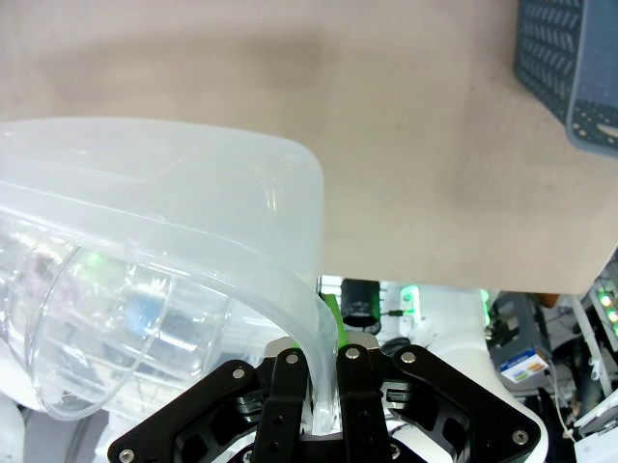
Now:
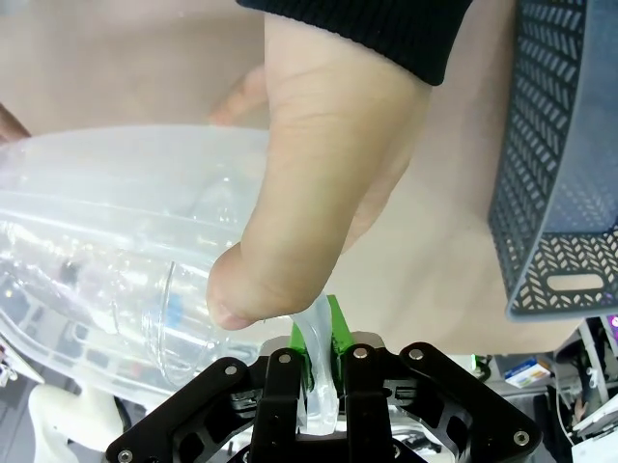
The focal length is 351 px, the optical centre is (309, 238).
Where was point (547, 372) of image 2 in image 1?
[545, 366]
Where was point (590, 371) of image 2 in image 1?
[592, 362]
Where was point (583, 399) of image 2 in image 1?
[578, 400]
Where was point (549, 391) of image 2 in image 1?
[541, 394]
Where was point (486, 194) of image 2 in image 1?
[510, 31]
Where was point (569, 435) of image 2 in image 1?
[570, 432]
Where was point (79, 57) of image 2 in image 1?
out of view
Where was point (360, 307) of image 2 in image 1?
[361, 195]
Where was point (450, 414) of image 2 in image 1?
on the gripper
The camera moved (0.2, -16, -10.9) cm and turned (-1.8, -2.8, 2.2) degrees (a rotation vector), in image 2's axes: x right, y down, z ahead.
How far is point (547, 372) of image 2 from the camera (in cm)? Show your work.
In image 1: (545, 366)
Lens distortion: too large to triangulate
Depth by eye ≈ 136.6 cm
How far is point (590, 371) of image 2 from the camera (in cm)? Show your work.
In image 1: (592, 362)
Lens distortion: too large to triangulate
Depth by eye ≈ 117.4 cm
